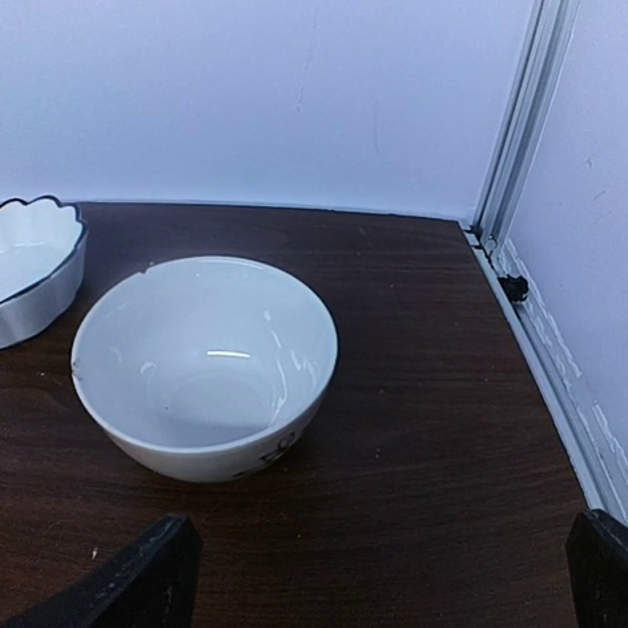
[request] How far ahead of the fingertips, along the approach axis, is the scalloped white bowl at [15, 256]?
[reply] about 20.3 centimeters
[request] Report fingertip-to-round bowl at [204, 358] range.
[reply] about 16.5 centimeters
[request] From the wrist cam's point of view, where is the scalloped white bowl at [15, 256] relative to the gripper's aim, horizontally and vertically?
[reply] left: 28.8 centimeters, up: 1.2 centimeters
